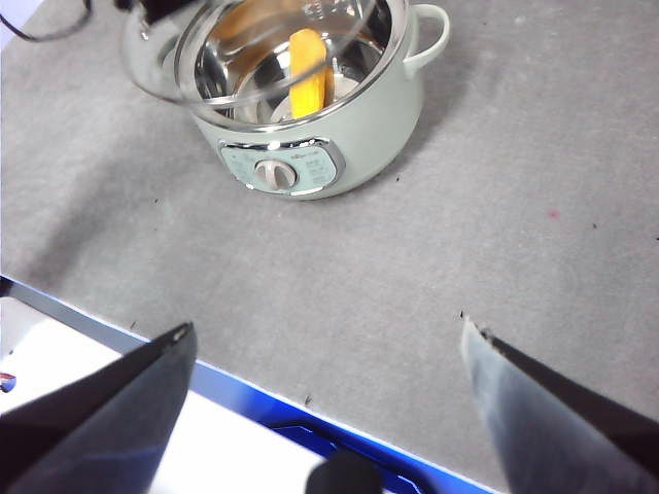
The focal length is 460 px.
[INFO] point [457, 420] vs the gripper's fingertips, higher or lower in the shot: Lower
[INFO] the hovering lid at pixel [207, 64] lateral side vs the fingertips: Left
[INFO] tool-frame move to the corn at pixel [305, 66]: Left by 3.4 centimeters, up by 7.1 centimeters, forward by 42.2 centimeters
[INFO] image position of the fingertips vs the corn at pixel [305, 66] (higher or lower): Lower
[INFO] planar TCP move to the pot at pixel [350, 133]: Right by 1.1 centimeters, up by 1.5 centimeters
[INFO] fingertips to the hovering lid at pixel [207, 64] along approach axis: 42.2 centimeters
